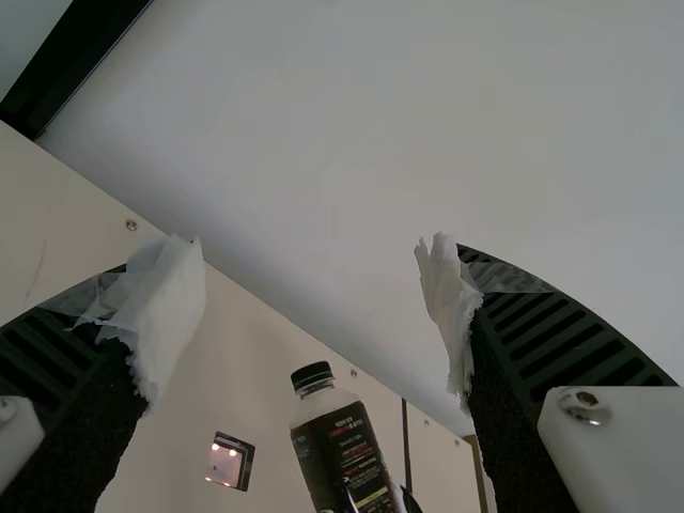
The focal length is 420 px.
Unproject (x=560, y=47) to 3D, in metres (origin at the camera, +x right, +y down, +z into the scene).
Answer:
(0.213, -0.198, 0.404)

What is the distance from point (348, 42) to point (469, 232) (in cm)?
29.3

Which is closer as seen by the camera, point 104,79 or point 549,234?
point 104,79

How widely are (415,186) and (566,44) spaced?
213 millimetres

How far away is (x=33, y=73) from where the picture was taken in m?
0.40

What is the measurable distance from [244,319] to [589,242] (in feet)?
1.61

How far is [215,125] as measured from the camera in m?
0.48

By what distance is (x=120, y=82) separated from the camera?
1.476 ft

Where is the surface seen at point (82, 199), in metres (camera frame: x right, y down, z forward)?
(-0.296, -0.058, 0.472)

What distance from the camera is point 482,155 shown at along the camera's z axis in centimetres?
48.8

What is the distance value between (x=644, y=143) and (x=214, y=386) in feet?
1.90

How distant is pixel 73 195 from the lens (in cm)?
46.4

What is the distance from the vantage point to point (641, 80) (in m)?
0.42

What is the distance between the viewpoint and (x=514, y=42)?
1.321 feet

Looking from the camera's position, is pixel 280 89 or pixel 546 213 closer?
pixel 280 89

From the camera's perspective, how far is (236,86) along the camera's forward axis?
0.45 meters

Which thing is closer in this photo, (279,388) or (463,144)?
(463,144)

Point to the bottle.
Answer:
(345,454)
